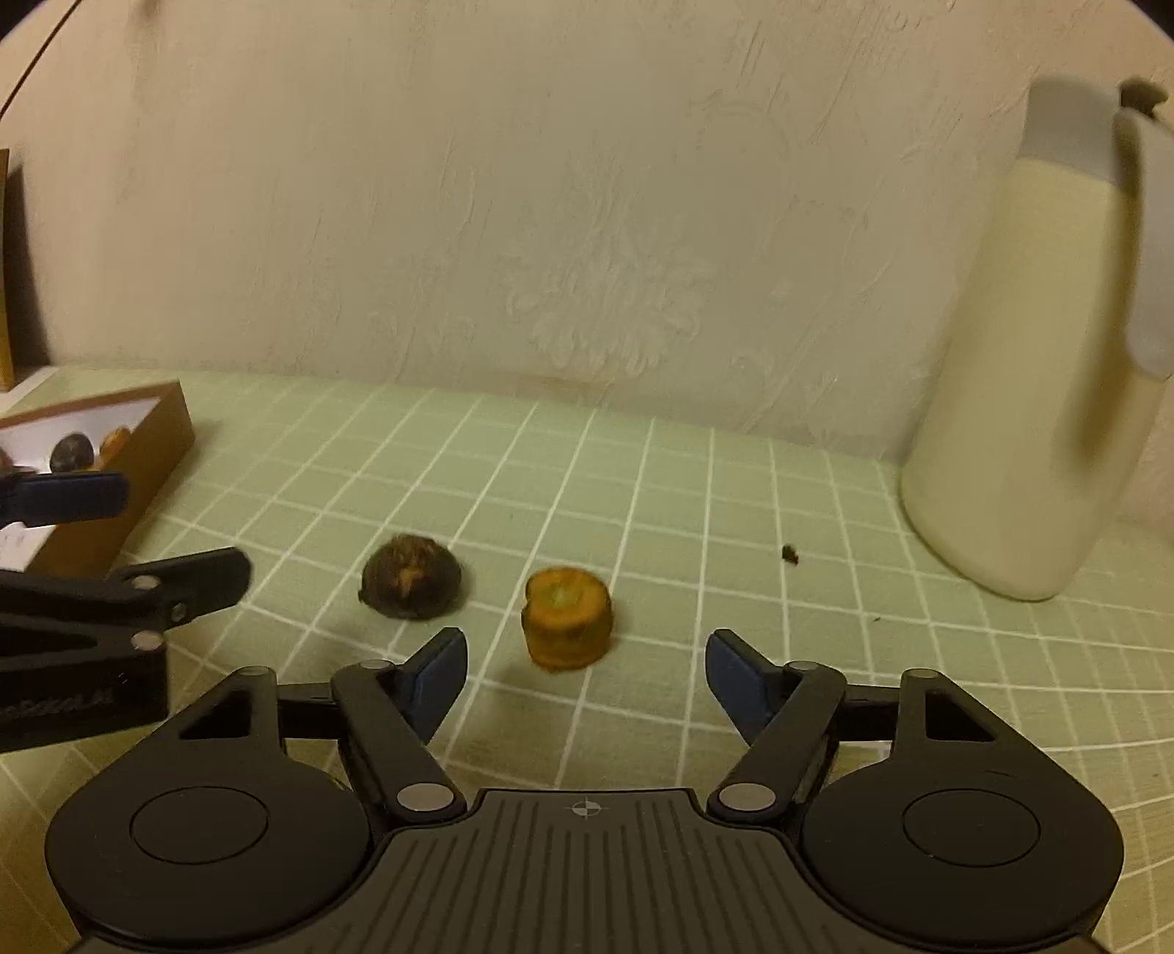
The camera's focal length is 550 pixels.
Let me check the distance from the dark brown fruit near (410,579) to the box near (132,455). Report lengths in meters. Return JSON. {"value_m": 0.205}
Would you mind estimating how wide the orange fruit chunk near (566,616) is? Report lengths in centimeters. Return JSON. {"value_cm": 3.3}
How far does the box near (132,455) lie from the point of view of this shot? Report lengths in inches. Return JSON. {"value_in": 9.2}
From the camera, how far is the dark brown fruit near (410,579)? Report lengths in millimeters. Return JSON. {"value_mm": 202}
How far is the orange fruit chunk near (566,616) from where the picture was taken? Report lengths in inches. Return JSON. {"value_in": 7.4}
